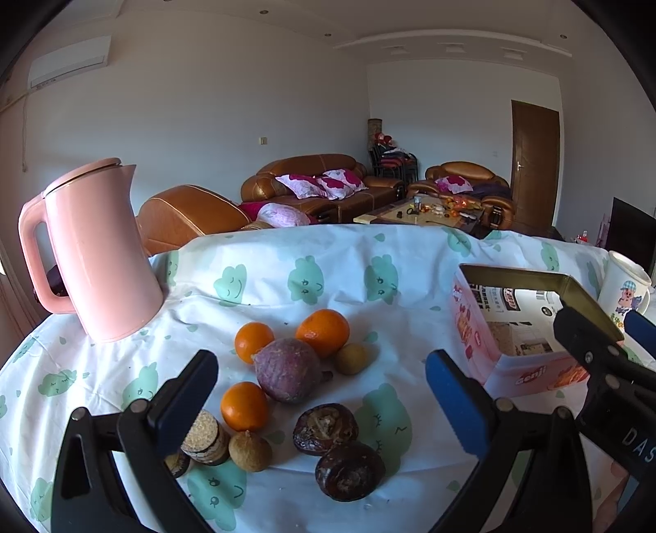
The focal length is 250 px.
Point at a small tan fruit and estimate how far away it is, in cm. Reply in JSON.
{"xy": [351, 359], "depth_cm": 19.1}
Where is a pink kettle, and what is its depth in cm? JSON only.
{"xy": [112, 287], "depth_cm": 22.6}
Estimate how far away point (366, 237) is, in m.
0.305
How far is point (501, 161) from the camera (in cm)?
293.7
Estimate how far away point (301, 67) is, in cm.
246.5
